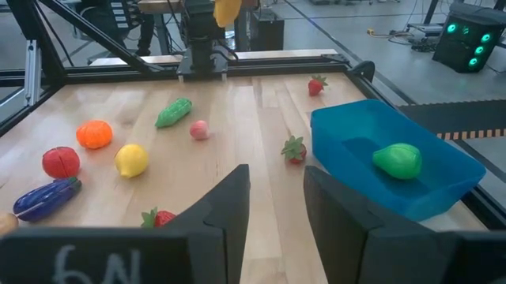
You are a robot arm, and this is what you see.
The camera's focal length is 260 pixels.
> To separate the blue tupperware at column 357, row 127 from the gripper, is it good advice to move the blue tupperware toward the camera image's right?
Yes.
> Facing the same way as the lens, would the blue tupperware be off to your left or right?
Right.
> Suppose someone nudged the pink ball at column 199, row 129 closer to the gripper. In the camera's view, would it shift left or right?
Right.
